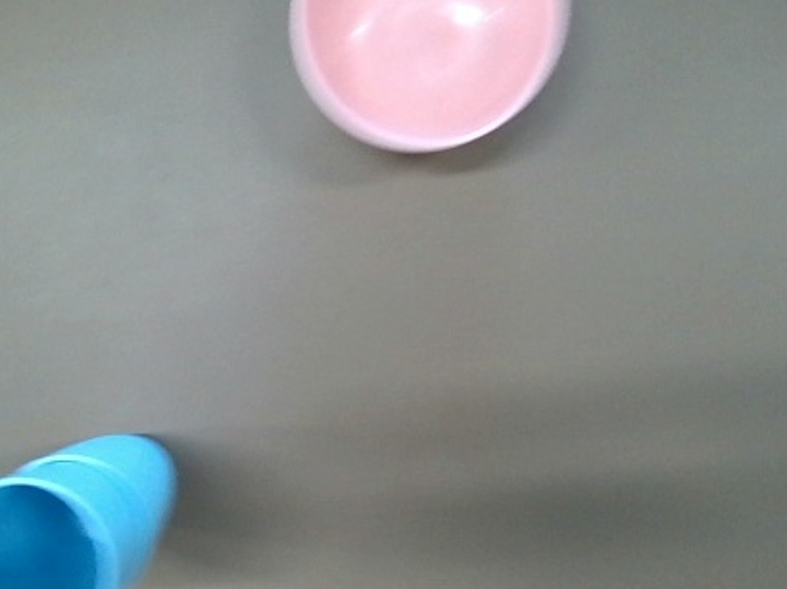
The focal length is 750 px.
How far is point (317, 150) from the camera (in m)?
0.44
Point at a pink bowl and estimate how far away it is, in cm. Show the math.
Pixel: (430, 2)
Opposite edges: (290, 17), (567, 17)
Apparent span = 567 - 290 = 277 px
Real span ≈ 14.1 cm
Distance from the camera = focal length · real span / apparent span = 750 · 14.1 / 277 = 38.2 cm
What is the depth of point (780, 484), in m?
0.44
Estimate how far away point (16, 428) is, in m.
0.48
